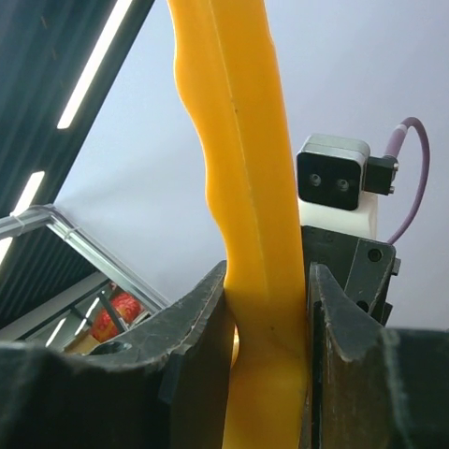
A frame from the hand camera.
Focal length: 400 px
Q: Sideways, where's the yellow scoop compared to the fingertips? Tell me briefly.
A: About 0.8 centimeters to the left.
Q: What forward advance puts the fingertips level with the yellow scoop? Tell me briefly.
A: Around 1.1 centimeters forward.
